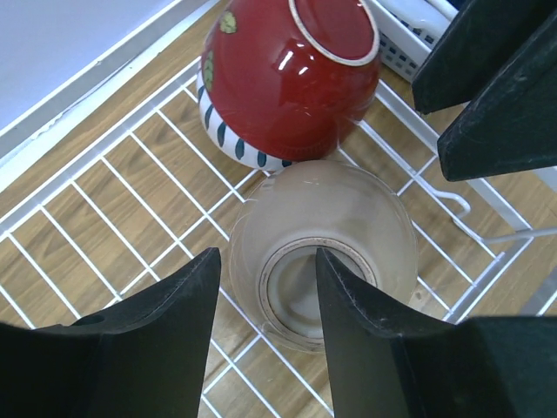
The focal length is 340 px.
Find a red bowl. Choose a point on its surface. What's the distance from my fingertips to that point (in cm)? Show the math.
Where the fingertips would meet: pixel (266, 256), depth ≈ 14.9 cm
Red bowl: pixel (289, 76), depth ≈ 18.1 cm
Forward = object depth − fingertip depth = 18.1 − 14.9 = 3.2 cm
Right of the fingertips ≈ 1.1 cm
Down from the fingertips ≈ -9.2 cm
Distance = √(forward² + right² + down²) = √(3.2² + 1.1² + (-9.2)²) = 9.8 cm
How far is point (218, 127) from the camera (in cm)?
20.9
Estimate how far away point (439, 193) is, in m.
0.288
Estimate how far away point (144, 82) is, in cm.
30.3
